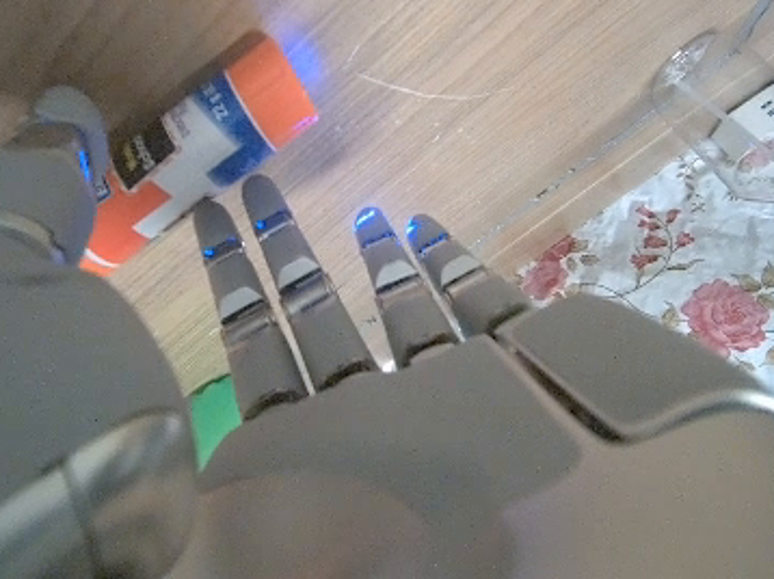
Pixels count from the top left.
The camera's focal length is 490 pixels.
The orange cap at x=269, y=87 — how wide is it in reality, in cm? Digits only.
1.6
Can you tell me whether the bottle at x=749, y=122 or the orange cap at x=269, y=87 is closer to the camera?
orange cap
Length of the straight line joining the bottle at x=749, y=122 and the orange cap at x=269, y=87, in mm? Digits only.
335
